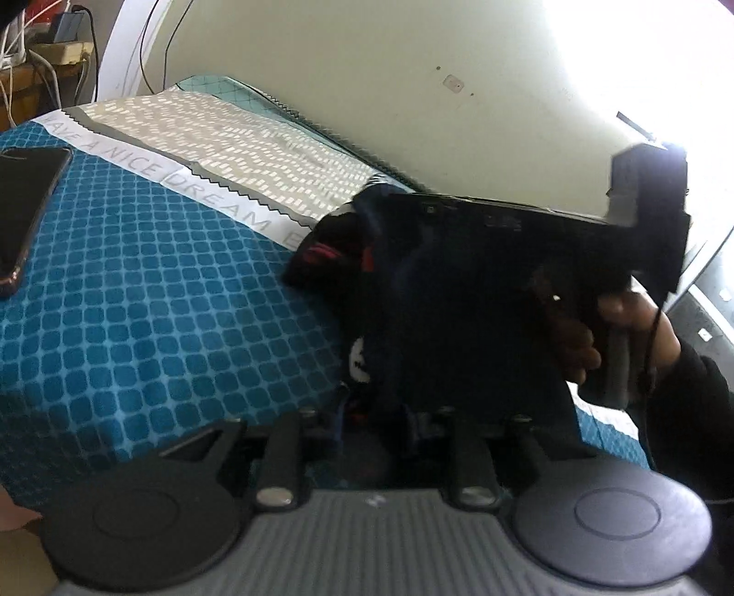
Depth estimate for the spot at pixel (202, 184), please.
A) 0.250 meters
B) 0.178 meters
A
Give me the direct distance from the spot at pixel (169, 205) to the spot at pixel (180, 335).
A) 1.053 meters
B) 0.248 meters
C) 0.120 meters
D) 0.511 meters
C
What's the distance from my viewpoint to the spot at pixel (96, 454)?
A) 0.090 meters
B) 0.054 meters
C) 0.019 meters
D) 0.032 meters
A
